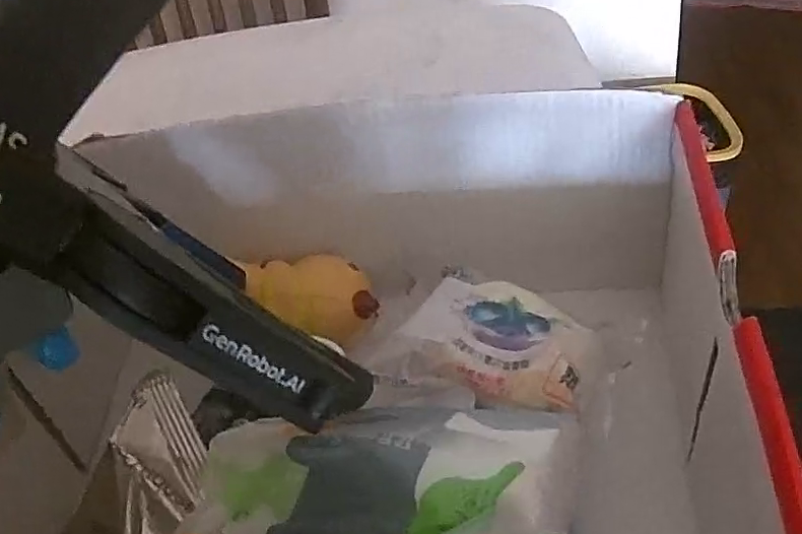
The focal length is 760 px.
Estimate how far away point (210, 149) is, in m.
0.30
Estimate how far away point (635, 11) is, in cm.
122.0
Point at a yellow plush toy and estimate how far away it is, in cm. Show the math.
Position in the image: (319, 293)
Opposite edges: (257, 265), (374, 318)
Size in pixels = sqrt((374 - 257)**2 + (318 - 265)**2) = 128 px
Real size ~ 5.7 cm
Depth = focal length * real size / size in pixels = 760 * 5.7 / 128 = 33.8 cm
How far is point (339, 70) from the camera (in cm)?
52.8
